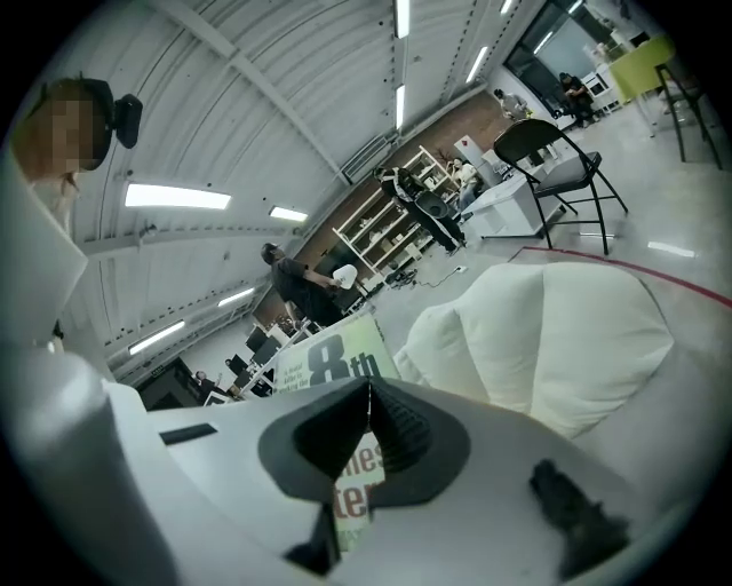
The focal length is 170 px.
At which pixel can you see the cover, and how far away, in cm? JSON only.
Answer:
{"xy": [332, 361], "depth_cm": 21.1}

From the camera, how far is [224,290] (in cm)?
395.4

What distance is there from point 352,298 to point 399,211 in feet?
8.52

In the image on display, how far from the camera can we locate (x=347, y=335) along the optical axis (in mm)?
224

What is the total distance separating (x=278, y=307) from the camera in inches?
210.65

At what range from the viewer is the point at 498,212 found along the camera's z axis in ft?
4.17

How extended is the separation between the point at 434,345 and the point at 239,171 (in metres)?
3.08

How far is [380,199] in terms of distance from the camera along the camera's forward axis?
14.219 feet

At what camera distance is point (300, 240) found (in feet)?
16.50

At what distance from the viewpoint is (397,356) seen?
628mm

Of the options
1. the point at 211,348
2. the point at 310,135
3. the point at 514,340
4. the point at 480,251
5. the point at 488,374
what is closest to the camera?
the point at 514,340

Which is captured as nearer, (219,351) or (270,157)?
(270,157)

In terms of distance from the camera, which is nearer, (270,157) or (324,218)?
(270,157)

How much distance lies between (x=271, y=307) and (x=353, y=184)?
470.1 centimetres

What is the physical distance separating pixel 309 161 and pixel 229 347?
549.1 centimetres

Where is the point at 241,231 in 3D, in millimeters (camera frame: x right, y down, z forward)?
(-2487, -1198, 2855)

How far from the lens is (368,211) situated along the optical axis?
4.46 m

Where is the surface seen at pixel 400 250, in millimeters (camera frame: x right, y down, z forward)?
(862, -1135, 4487)
